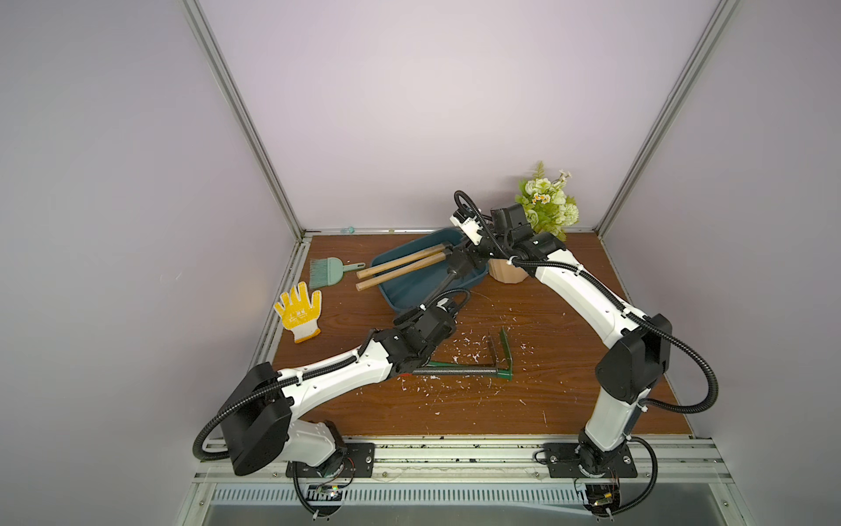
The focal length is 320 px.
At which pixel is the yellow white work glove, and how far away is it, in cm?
(300, 316), 100.1 cm
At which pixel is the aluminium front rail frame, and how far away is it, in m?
(400, 462), 0.765 m
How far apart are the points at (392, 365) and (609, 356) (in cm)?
34.8
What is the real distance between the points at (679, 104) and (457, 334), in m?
0.878
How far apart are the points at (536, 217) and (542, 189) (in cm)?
7.9
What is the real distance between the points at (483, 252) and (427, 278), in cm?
42.1
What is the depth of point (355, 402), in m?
0.844
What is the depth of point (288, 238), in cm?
124.0
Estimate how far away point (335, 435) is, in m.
0.662
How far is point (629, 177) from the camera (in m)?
1.052
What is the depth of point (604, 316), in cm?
49.3
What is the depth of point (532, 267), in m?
0.593
